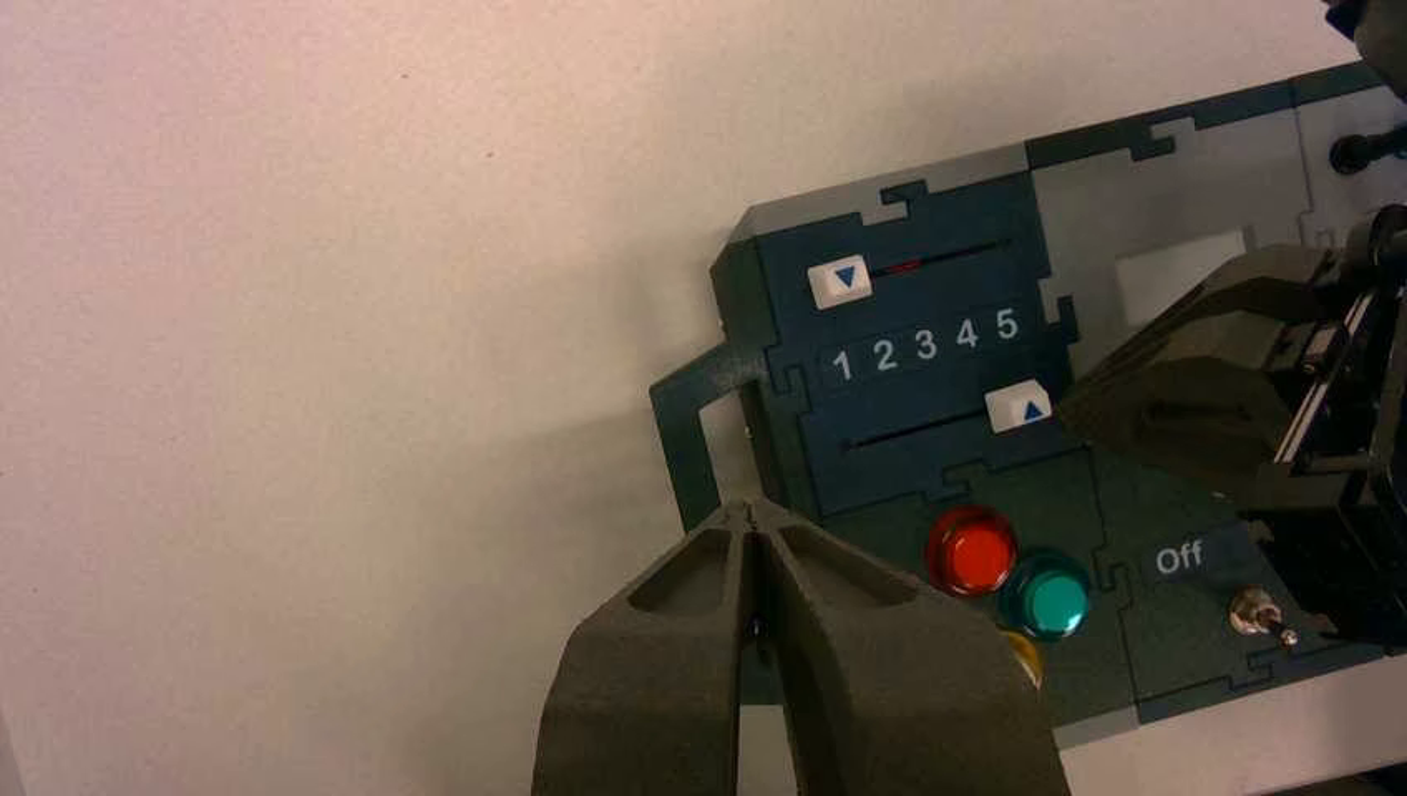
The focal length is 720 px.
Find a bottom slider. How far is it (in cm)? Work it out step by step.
Position in the image: (1016, 410)
Edge pixels: (989, 414), (1047, 396)
Apparent size = √((1047 - 989)² + (414 - 396)²) = 61 px
True size ≈ 2.0 cm
Distance = focal length × true size / apparent size = 720 × 2.0 / 61 = 23.6 cm
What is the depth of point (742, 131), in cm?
32.9
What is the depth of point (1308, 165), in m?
0.257
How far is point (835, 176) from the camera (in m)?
0.333
